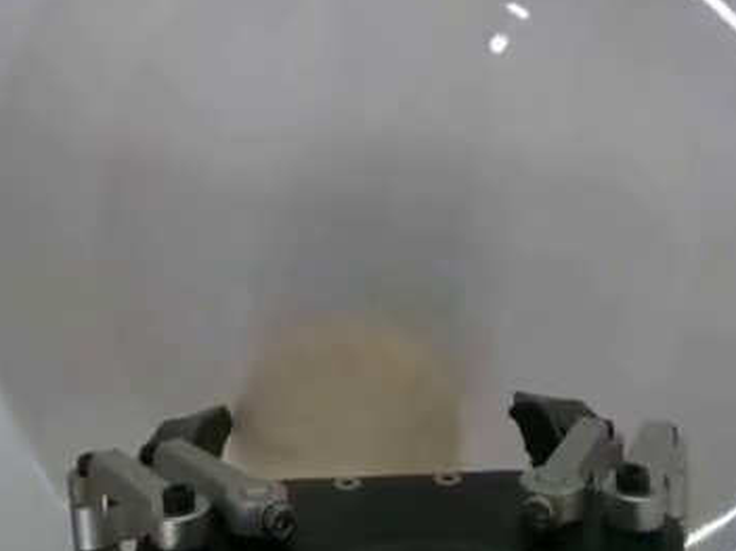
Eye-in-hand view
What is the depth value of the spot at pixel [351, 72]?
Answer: Somewhere near 25.9 centimeters.
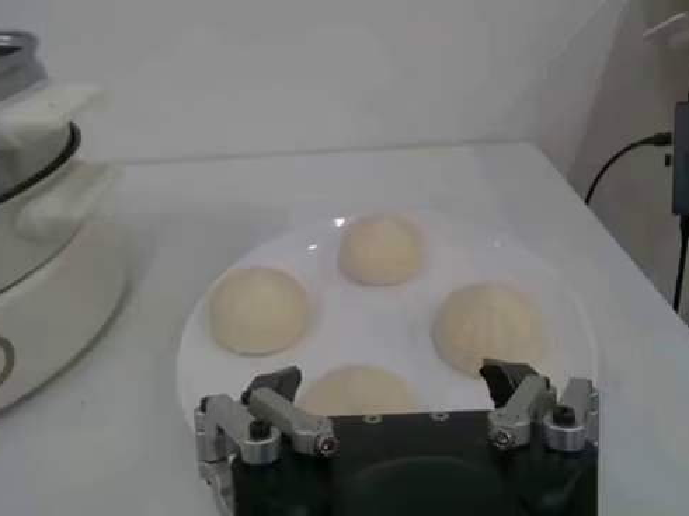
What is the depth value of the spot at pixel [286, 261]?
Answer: Somewhere near 46.8 centimeters.
